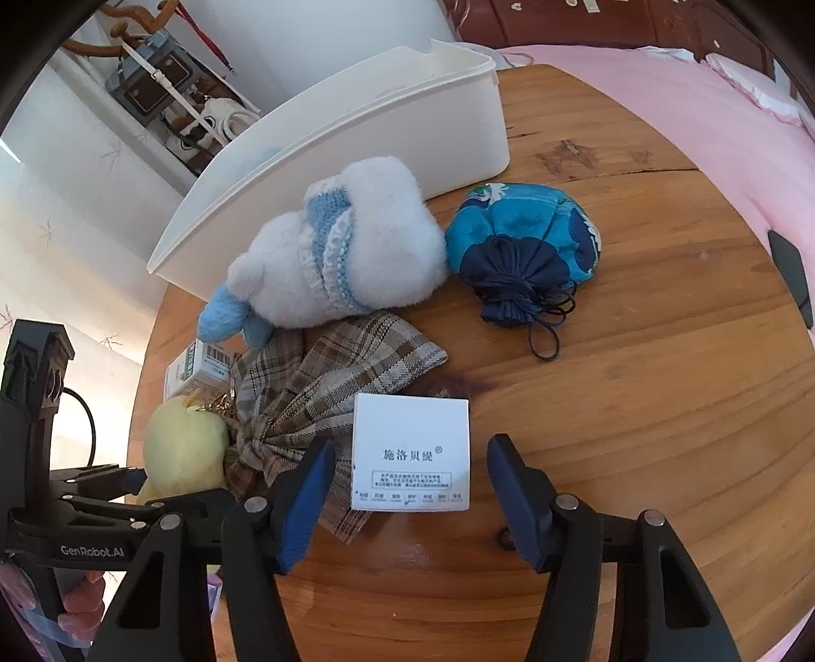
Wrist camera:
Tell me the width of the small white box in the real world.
3.9cm
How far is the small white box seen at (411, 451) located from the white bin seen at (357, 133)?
16.6cm
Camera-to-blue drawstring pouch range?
12.3cm
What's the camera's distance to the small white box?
9.9cm
